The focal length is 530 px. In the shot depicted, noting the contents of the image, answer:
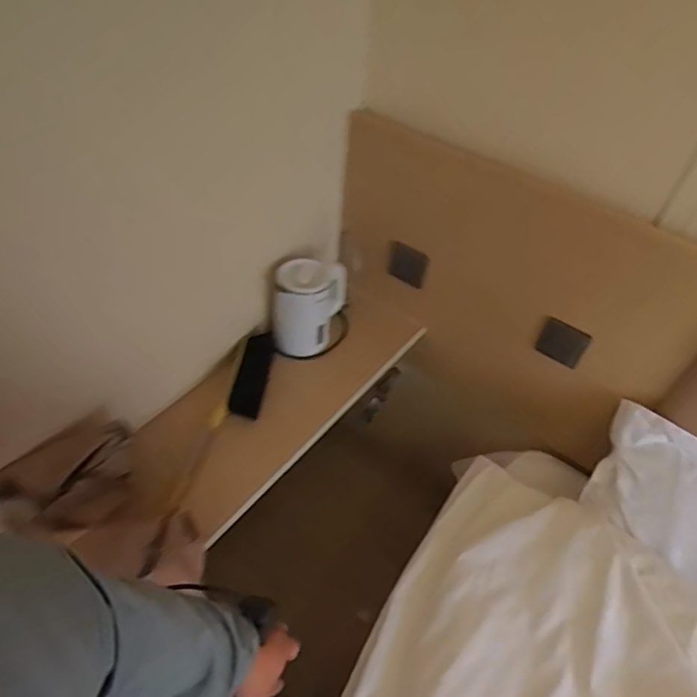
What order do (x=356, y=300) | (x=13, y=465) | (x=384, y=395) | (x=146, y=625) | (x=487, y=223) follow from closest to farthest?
(x=146, y=625), (x=13, y=465), (x=487, y=223), (x=356, y=300), (x=384, y=395)

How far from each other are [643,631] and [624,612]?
3.7 centimetres

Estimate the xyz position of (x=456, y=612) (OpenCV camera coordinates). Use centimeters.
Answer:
(18.9, 46.1, 93.1)

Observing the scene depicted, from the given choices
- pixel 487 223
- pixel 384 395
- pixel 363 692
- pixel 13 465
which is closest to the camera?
pixel 13 465

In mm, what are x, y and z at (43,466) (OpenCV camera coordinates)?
(-454, 175, 791)

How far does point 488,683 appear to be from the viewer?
863mm

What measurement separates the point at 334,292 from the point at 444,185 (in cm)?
30.5

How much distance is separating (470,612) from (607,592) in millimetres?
231

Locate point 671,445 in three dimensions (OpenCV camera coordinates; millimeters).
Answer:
(572, 171, 941)

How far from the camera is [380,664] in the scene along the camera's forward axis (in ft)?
2.92

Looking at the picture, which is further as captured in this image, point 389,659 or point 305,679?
point 305,679

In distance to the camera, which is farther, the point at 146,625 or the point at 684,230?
the point at 684,230

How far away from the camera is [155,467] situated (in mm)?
872

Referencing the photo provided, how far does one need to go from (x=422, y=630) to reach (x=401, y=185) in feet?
2.57

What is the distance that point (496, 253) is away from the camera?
1.05 metres

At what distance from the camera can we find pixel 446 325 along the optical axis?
121.8 centimetres

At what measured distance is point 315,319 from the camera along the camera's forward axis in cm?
107.3

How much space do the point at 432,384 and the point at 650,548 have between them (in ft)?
1.98

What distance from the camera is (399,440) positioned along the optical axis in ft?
4.82

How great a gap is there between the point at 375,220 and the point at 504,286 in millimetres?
299

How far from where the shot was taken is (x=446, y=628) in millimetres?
913

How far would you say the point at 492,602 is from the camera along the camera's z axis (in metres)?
0.93

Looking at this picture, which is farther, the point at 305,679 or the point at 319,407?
the point at 305,679
